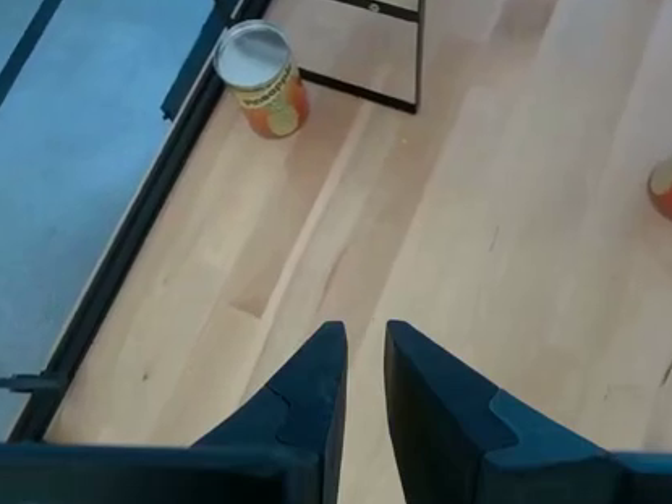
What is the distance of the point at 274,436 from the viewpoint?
0.197 feet

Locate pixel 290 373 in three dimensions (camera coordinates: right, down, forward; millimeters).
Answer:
(-7, 18, 79)

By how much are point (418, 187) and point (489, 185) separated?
0.07 metres

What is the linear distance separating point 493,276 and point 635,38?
27.7 centimetres

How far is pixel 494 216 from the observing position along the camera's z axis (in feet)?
1.60

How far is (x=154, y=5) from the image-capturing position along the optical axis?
1656mm

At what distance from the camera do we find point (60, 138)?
156.7 centimetres

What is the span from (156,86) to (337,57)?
1196mm

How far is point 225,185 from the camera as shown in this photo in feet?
1.74

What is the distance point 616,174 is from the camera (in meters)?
0.48

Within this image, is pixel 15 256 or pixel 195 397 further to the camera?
pixel 15 256

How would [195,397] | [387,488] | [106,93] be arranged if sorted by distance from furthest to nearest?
[106,93]
[195,397]
[387,488]

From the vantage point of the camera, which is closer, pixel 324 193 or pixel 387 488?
pixel 387 488

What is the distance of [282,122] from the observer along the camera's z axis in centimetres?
50.9

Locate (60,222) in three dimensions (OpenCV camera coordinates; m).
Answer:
(-0.806, -0.085, 1.490)

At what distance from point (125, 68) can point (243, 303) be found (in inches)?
54.89

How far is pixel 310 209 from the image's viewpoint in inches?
20.17

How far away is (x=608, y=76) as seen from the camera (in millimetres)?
509

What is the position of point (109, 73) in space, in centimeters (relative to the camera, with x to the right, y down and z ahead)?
(-71.4, -56.0, 160.7)

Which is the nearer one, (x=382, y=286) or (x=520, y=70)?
(x=382, y=286)

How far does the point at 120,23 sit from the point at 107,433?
156.2 cm

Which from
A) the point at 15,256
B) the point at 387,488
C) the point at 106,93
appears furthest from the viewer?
the point at 106,93
